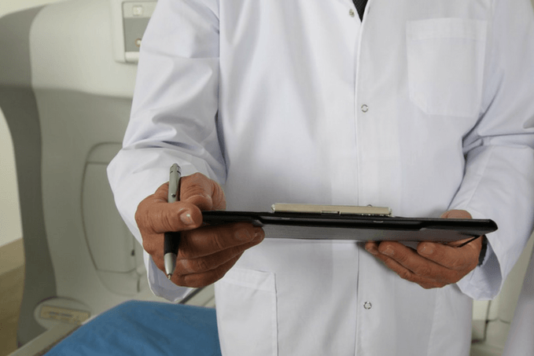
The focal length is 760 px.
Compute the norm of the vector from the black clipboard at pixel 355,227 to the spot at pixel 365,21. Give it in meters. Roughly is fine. 0.37 m.
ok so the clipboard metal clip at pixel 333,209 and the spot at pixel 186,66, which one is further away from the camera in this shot The spot at pixel 186,66.
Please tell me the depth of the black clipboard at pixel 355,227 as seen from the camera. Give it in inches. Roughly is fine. 31 in.
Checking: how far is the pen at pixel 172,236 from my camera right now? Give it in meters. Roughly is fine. 0.79 m.
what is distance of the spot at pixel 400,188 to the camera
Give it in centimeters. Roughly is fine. 105 cm.
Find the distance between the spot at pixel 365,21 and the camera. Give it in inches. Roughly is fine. 41 in.
